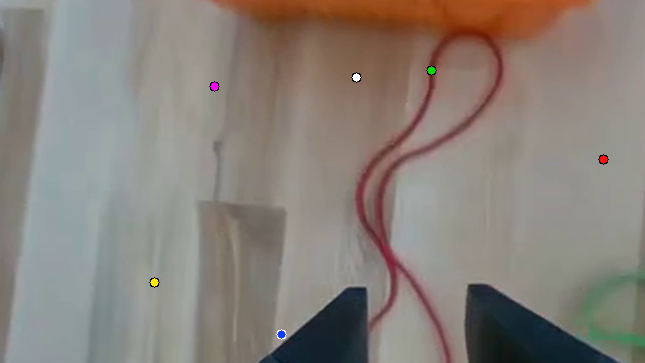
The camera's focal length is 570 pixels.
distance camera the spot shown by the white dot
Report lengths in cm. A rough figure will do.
Roughly 23 centimetres.
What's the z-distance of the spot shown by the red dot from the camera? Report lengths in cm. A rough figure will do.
Close to 19 centimetres.
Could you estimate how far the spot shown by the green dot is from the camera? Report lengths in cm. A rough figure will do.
Maybe 22 centimetres.
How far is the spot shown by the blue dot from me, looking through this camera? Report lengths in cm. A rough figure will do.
Looks like 22 centimetres.
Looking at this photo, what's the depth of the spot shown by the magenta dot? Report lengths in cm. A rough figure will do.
Roughly 25 centimetres from the viewpoint.
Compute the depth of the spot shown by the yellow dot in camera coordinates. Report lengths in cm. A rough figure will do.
Estimated at 25 centimetres.
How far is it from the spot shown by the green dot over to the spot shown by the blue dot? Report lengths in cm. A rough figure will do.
Around 12 centimetres, point to point.
